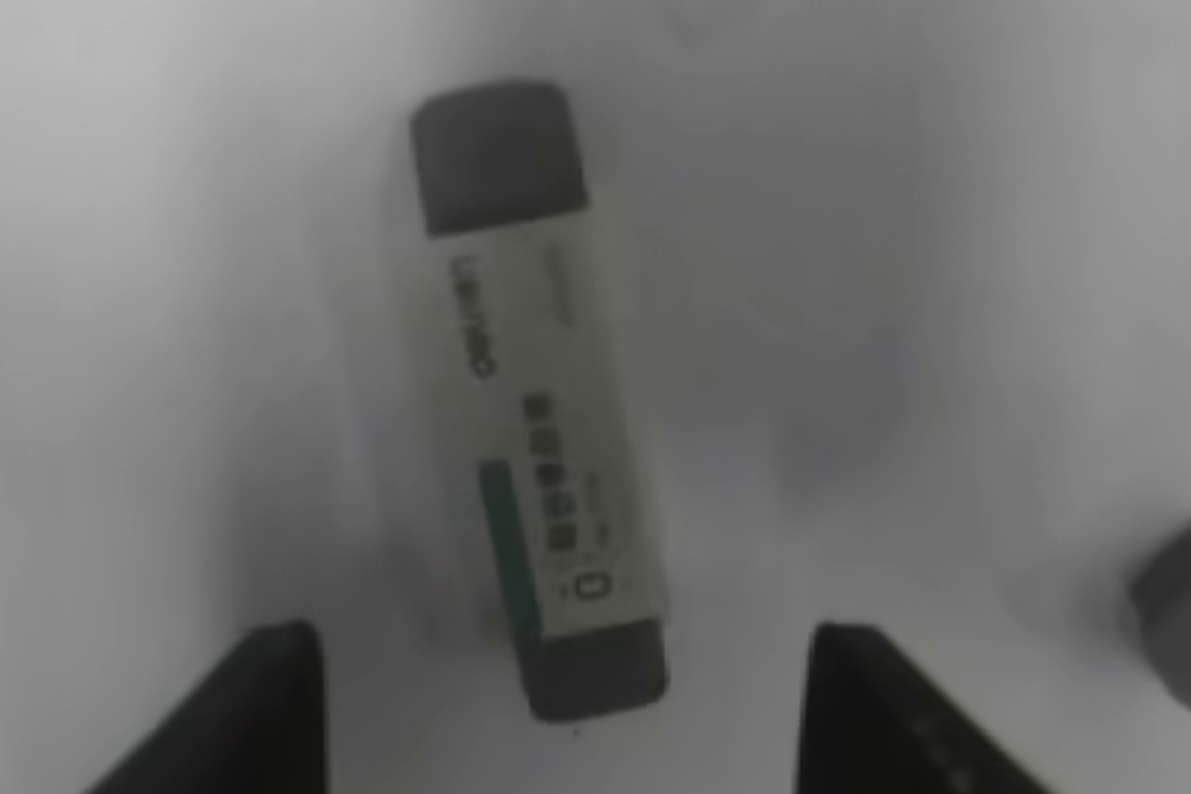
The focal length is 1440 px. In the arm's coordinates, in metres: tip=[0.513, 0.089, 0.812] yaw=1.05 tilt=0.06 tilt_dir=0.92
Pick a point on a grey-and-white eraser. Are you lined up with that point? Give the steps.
Grey-and-white eraser: pixel (536, 401)
Going straight down, the gripper lands at: (537, 566)
Offset right in the picture ≈ 0.000 m
Offset up in the picture ≈ 0.018 m
Picture right, in the arm's axes = (cos(yaw), sin(yaw)) = (cos(1.05), sin(1.05)) = (0.498, 0.867)
Picture up, in the arm's axes = (-sin(yaw), cos(yaw)) = (-0.867, 0.498)
Move = offset right × picture right + offset up × picture up = 0.000 × (0.498, 0.867) + 0.018 × (-0.867, 0.498) = (-0.016, 0.009) m
Target = tip + move = (0.513, 0.089) + (-0.016, 0.009) = (0.497, 0.098) m
Distance to move = √((-0.016)² + 0.009²) = 0.018 m
Lined up (within 0.02 m)? 0.018 < 0.02, so yes
